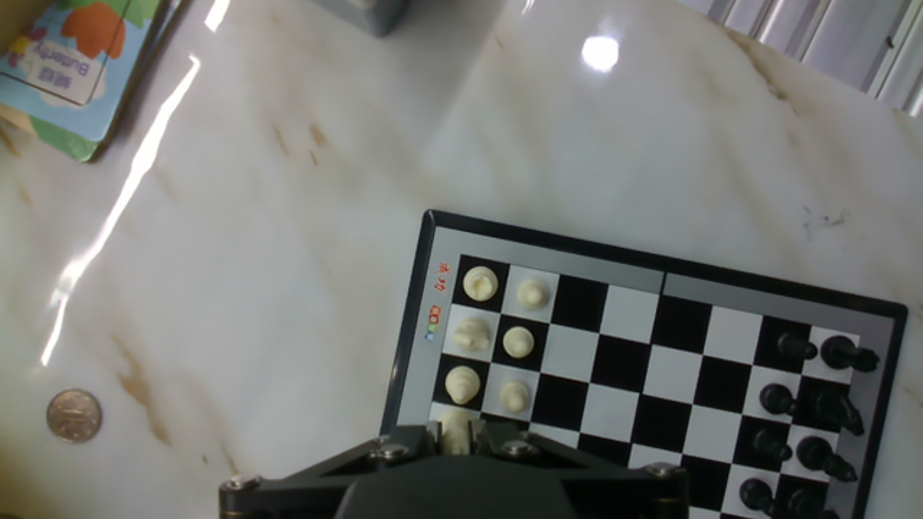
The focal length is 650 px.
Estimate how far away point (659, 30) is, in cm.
30.2
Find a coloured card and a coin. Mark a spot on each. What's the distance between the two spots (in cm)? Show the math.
Coloured card: pixel (65, 58), depth ≈ 28.8 cm
Coin: pixel (72, 415), depth ≈ 30.4 cm
Difference across the image ≈ 16.2 cm
Depth difference = 30.4 - 28.8 = 1.6 cm
Total distance = √(difference across the image² + depth difference²) = √(16.2² + 1.6²) = 16.3 cm
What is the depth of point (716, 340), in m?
0.29
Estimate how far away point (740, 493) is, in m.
0.29
